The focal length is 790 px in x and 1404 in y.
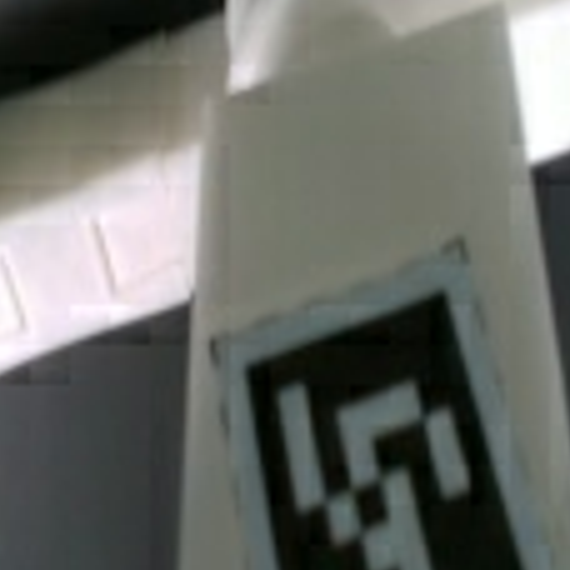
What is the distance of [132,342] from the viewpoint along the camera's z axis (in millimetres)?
202

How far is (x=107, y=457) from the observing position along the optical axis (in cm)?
21.7

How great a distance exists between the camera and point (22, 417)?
0.686 ft

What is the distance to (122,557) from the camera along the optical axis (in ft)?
0.761

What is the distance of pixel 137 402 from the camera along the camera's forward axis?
211mm

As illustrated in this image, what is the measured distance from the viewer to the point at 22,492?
22.0 cm
